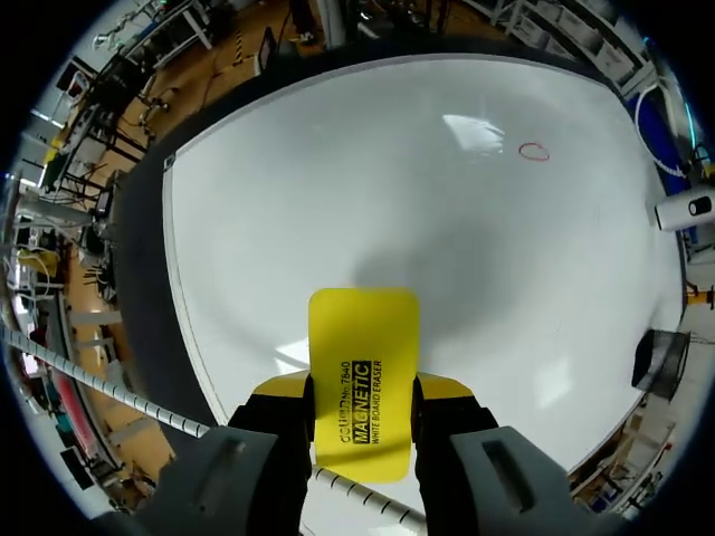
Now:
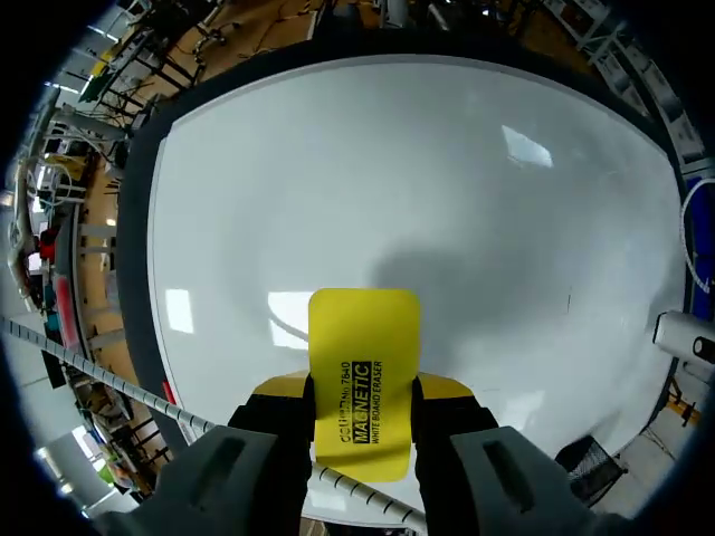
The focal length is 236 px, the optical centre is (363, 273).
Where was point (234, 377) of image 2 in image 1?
hidden
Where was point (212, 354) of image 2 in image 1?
hidden
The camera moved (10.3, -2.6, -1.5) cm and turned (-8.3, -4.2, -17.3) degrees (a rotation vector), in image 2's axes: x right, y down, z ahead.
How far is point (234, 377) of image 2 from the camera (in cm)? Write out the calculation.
In image 1: hidden, so can't triangulate
Depth: about 19.1 cm
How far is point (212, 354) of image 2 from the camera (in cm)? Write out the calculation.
In image 1: hidden, so can't triangulate
Depth: about 19.4 cm
